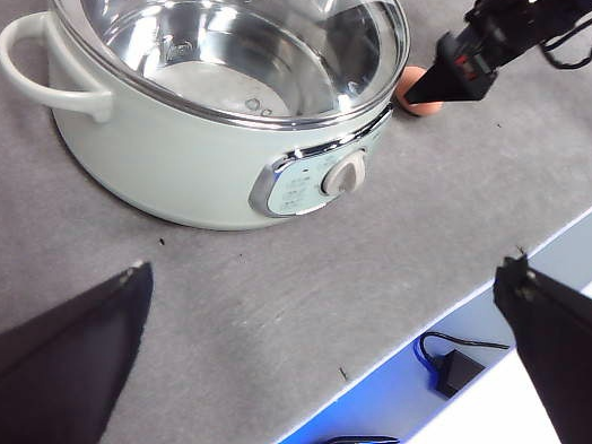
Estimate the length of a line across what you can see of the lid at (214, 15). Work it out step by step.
Physical size ≈ 23.9 cm
Opposite edges: (59, 15), (403, 15)
Size in the image = 403 − 59 = 344 px
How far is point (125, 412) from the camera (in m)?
0.306
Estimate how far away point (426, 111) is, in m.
0.537
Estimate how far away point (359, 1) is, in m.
0.411
